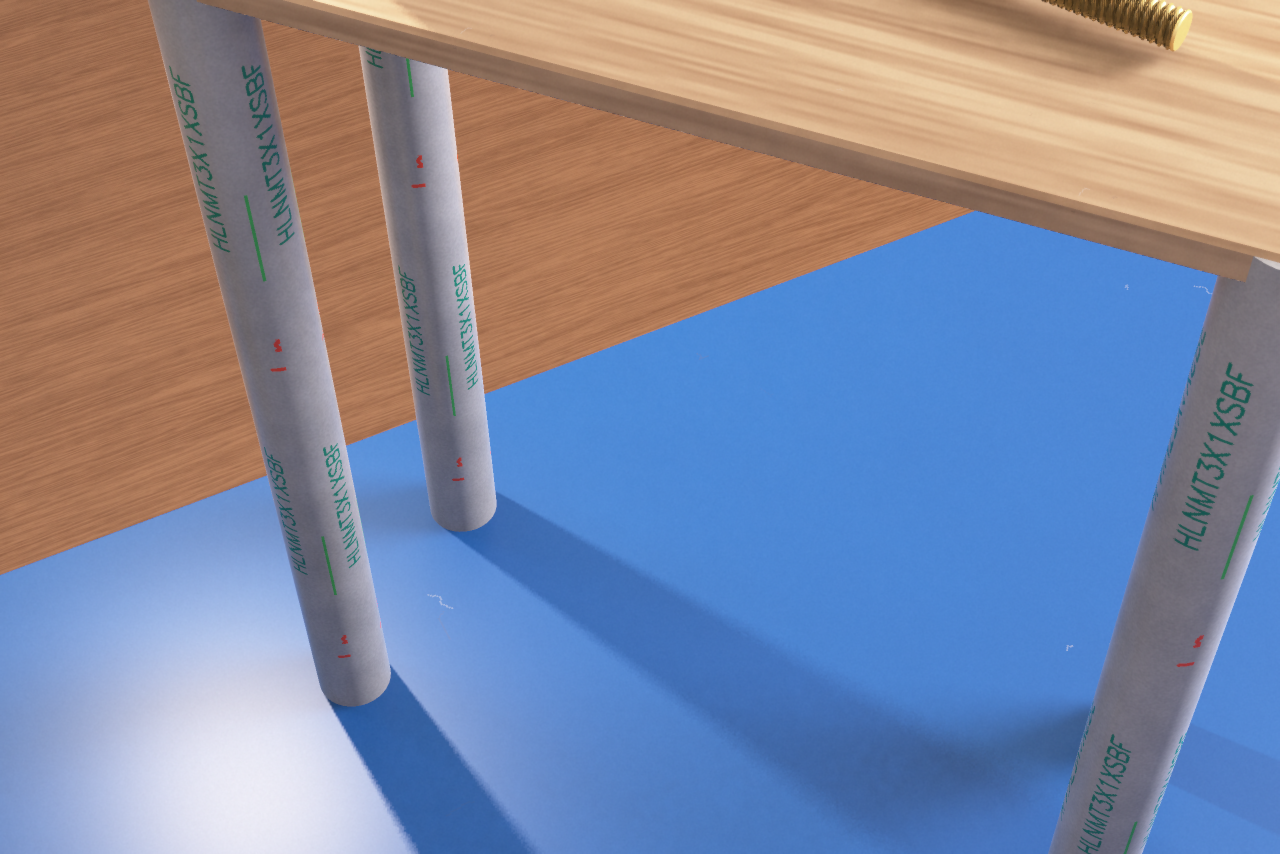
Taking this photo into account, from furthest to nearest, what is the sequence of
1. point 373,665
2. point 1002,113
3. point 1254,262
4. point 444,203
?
point 373,665 > point 444,203 > point 1002,113 > point 1254,262

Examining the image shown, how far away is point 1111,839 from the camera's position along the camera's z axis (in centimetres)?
44.6

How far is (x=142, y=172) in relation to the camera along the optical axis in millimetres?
2033

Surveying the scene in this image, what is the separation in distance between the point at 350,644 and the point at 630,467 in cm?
12.3

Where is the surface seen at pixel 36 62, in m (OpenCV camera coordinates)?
(-0.684, -0.413, 2.161)

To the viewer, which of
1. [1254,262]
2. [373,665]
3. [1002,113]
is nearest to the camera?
[1254,262]

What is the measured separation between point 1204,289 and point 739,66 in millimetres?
370

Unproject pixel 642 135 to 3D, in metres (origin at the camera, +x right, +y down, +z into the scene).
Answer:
(0.003, -0.315, 2.061)

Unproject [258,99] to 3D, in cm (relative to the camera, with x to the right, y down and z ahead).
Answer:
(-7.9, -6.8, 39.6)

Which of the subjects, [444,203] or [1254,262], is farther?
[444,203]

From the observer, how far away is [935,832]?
52.9 centimetres

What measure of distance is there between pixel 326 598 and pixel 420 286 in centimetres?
8.9

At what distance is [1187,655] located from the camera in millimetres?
389

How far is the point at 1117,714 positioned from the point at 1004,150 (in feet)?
0.472

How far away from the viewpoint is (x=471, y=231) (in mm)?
1964

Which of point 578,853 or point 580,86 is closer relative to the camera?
point 580,86

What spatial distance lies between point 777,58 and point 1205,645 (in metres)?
0.149

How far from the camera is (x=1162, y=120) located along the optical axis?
33.4cm

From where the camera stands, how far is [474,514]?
0.597 metres

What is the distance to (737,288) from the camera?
74.90 inches

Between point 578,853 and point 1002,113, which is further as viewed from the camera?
point 578,853

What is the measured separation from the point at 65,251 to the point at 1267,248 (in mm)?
1787

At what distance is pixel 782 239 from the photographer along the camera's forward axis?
1.949 metres
